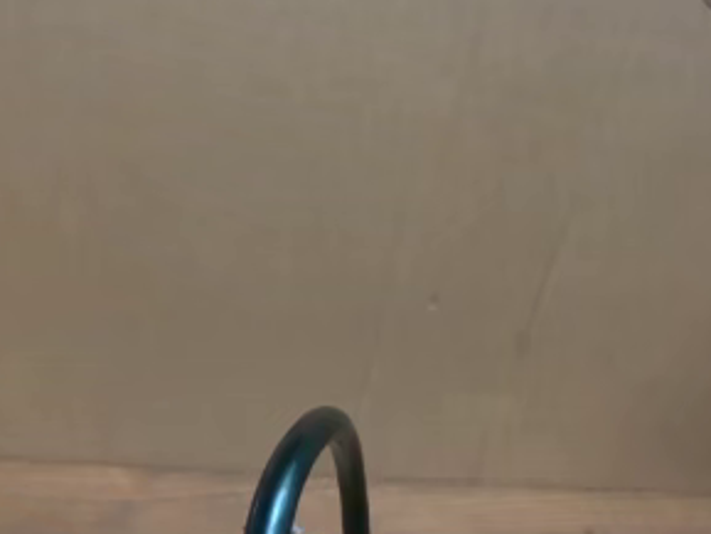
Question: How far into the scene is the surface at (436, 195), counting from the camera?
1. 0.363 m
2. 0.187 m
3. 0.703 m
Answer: 3. 0.703 m

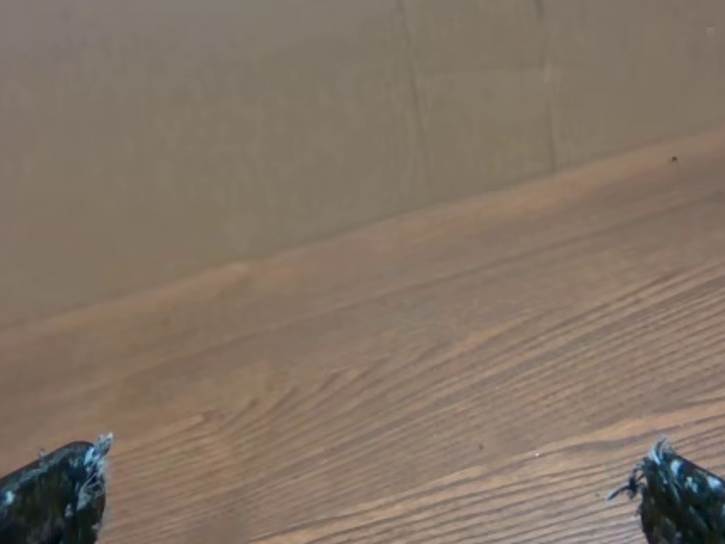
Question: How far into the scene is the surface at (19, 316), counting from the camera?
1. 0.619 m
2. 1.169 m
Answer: 1. 0.619 m

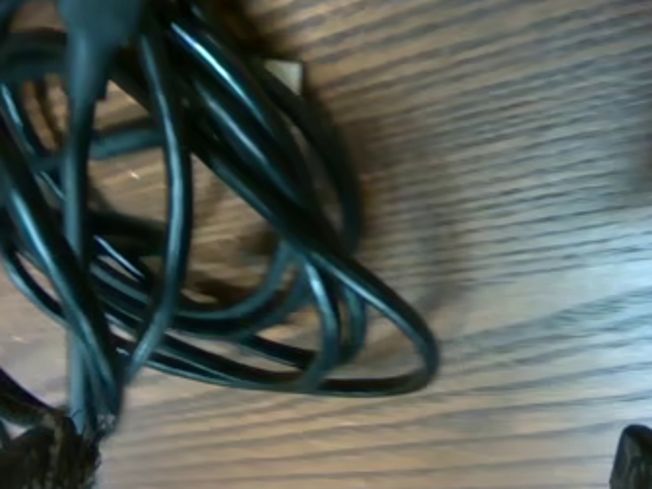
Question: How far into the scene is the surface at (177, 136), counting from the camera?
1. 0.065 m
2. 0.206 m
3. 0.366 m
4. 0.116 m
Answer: 4. 0.116 m

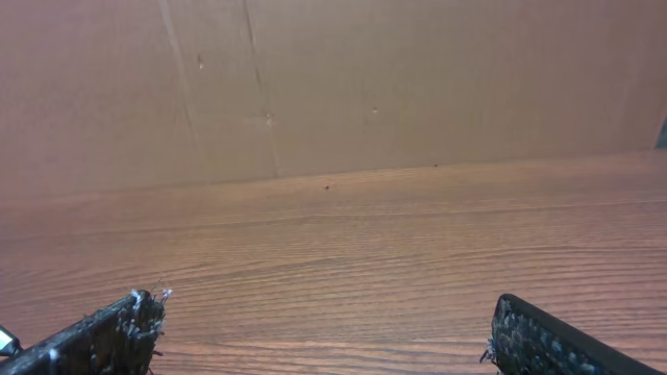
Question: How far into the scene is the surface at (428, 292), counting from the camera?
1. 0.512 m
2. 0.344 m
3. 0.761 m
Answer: 2. 0.344 m

